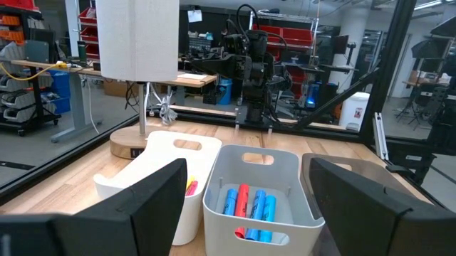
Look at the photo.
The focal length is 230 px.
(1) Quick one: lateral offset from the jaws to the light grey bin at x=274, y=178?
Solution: right by 7.1 cm
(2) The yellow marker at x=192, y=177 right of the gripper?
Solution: no
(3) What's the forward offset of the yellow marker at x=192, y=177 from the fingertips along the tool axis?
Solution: 28.1 cm
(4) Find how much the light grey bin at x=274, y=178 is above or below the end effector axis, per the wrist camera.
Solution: down by 17.3 cm
